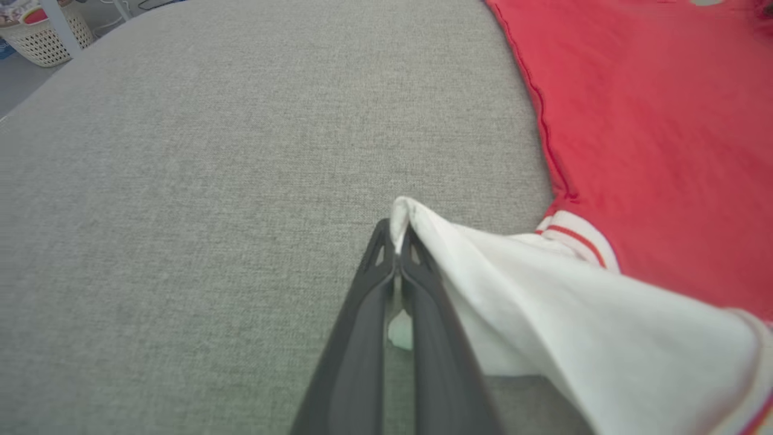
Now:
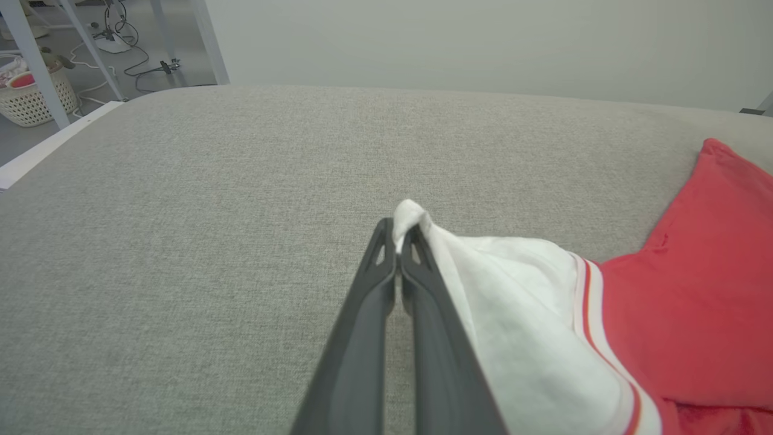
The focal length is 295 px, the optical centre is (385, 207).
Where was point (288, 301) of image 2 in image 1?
[349, 246]
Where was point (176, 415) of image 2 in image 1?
[209, 393]
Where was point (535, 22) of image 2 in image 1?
out of view
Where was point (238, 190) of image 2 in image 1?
[270, 105]
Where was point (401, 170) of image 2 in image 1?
[482, 80]
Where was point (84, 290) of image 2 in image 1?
[88, 227]
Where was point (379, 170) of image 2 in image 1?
[452, 79]
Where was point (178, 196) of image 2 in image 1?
[196, 112]
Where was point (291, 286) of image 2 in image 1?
[350, 226]
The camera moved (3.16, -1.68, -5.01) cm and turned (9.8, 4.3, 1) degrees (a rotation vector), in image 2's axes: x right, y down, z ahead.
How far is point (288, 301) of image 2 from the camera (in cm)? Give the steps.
Same point in image 1: (349, 246)
Lens distortion: small
Corrected for the turn = (349, 246) rotated by (-9.8, -4.3, -1) degrees = (326, 301)
Disparity in x = 326 − 288 = 38 px
Pixels from centre = 326 − 385 = -59 px
Depth = (focal length × move right − pixels from centre × move ahead) ÷ disparity = (295 × 3.16 − (-59) × (-5.01)) ÷ 38 = (932.2 − 295.59) ÷ 38 = 636.61 ÷ 38 = 16.8 cm
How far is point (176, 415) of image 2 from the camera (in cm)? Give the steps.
Same point in image 1: (209, 393)
Lens distortion: too large to triangulate
Depth ≈ 13.1 cm
